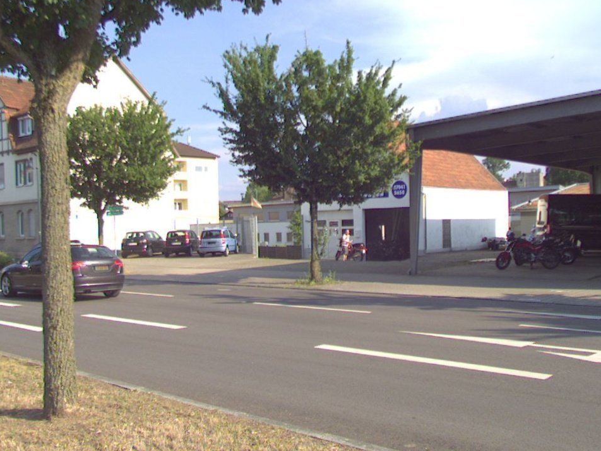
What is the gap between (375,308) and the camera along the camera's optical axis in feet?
42.4

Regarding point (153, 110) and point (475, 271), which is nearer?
point (475, 271)

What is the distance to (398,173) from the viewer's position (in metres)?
18.5

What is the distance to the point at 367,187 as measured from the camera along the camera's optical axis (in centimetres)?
1915

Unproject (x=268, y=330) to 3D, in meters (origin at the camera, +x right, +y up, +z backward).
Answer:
(-0.52, -1.65, -10.23)

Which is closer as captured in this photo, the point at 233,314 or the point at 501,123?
the point at 233,314

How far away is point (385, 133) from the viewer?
18.0 m

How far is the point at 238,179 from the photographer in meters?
21.2

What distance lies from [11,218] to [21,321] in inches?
1168

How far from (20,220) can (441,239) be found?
25071 mm

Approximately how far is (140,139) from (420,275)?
39.6 feet

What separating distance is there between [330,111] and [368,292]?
5.04m

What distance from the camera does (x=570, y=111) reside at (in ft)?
57.7

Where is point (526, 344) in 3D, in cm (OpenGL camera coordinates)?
(301, -154, -841)

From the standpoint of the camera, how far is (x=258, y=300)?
15.3 m

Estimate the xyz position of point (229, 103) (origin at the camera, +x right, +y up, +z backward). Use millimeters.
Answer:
(-2196, 3662, -19464)

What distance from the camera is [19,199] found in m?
37.7

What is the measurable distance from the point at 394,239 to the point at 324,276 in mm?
15997

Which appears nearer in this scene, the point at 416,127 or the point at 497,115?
the point at 497,115

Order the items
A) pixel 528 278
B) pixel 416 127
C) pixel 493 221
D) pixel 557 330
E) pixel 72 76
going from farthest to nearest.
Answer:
pixel 493 221 > pixel 416 127 > pixel 528 278 > pixel 557 330 > pixel 72 76

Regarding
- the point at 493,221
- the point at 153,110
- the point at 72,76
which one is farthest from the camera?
the point at 493,221

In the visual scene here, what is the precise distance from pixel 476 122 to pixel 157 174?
510 inches

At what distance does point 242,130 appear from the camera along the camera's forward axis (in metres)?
19.9
